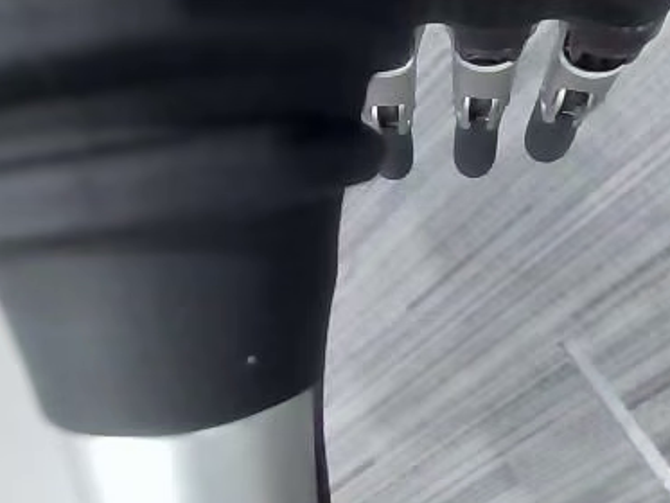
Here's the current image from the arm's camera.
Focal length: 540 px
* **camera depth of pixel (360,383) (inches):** 29.0
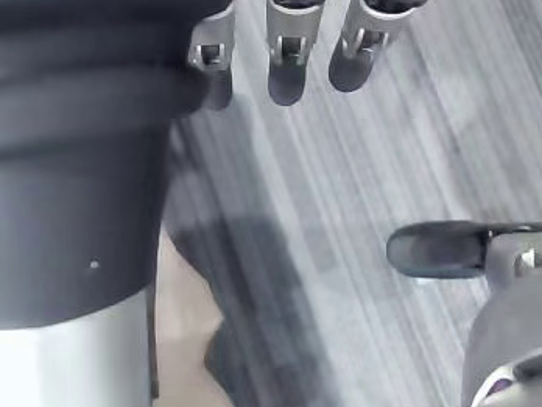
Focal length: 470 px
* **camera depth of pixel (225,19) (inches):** 5.7
